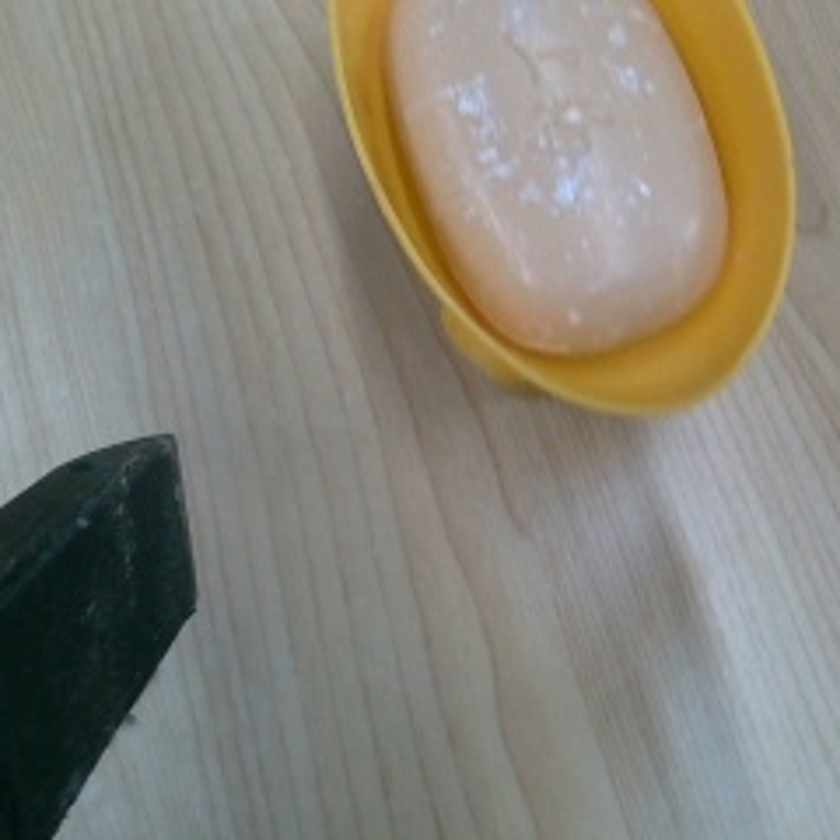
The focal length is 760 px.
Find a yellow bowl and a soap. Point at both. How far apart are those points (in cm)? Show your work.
Yellow bowl: at (666, 372), depth ≈ 14.0 cm
Soap: at (547, 113), depth ≈ 13.8 cm
Offset in the image plane ≈ 5.2 cm
Depth offset = 14.0 - 13.8 = 0.2 cm
Total distance = sqrt(offset in the image plane^2 + depth offset^2) = sqrt(5.2^2 + 0.2^2) = 5.2 cm
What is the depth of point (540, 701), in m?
0.17
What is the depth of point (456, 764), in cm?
16.6
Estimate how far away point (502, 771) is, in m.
0.17
